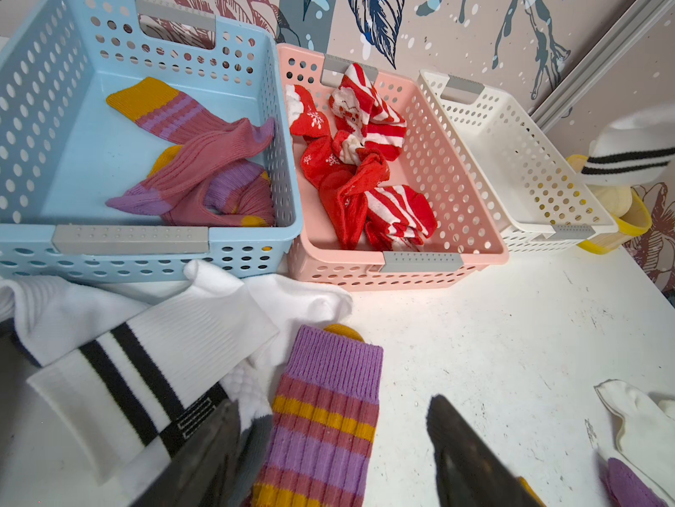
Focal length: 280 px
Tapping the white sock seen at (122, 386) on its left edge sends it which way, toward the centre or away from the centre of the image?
toward the centre
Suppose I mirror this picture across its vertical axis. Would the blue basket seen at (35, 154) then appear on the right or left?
right
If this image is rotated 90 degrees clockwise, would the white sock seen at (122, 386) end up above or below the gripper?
above
